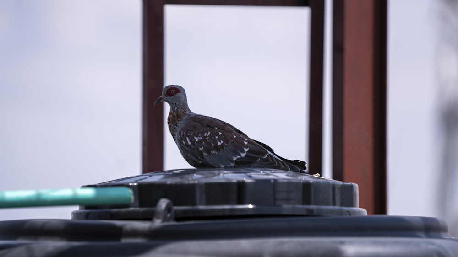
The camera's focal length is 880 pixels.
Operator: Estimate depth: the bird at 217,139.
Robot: Maybe 1.549 meters.
